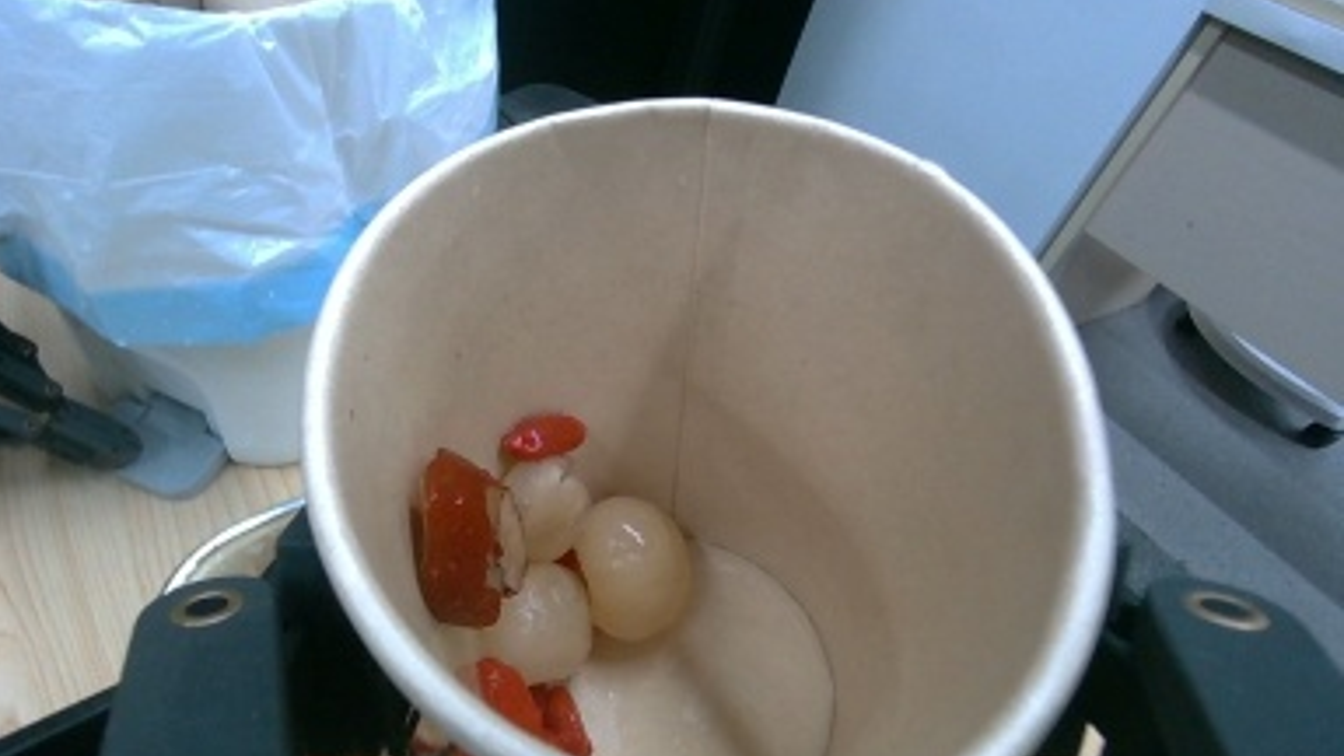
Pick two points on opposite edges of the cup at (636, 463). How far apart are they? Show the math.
Actual span ~ 7.4 cm
Endpoints: (306, 463), (1107, 463)
Apparent span = 1107 - 306 = 801 px
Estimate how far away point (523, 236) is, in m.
0.110
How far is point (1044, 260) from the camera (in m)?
1.408
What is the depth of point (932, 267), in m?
0.093
